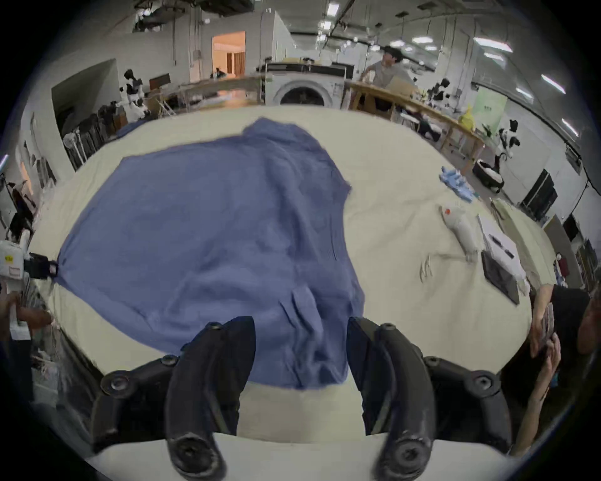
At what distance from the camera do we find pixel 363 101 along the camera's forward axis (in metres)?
1.419

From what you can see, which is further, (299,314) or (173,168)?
(173,168)

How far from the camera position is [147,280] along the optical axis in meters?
0.172

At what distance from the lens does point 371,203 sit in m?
0.289

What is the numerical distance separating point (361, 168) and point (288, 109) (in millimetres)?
594

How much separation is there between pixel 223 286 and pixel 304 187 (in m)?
0.193

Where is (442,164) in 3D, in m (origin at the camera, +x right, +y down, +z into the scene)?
(0.561, -0.300, 0.511)

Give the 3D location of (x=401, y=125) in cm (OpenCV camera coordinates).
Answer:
(59.2, -67.0, 78.9)

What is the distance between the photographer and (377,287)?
0.196m

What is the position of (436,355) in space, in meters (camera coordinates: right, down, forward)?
(0.166, 0.140, 0.143)

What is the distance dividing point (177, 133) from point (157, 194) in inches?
16.88

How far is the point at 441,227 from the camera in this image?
0.273 meters

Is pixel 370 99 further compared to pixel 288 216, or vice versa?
pixel 370 99

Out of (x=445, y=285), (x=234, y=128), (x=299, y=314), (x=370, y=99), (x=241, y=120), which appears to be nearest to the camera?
(x=299, y=314)

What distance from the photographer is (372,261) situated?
21.8 centimetres

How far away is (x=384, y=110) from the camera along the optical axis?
4.859 feet

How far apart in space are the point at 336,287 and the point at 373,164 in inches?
13.26

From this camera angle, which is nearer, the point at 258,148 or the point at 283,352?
the point at 283,352

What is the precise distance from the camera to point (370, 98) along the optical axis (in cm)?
139.5

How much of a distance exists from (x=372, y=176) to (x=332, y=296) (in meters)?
0.284

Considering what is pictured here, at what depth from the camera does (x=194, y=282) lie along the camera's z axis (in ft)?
0.594

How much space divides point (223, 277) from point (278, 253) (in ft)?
0.234

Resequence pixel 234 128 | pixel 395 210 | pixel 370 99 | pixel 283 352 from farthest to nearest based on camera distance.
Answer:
pixel 370 99 → pixel 234 128 → pixel 395 210 → pixel 283 352
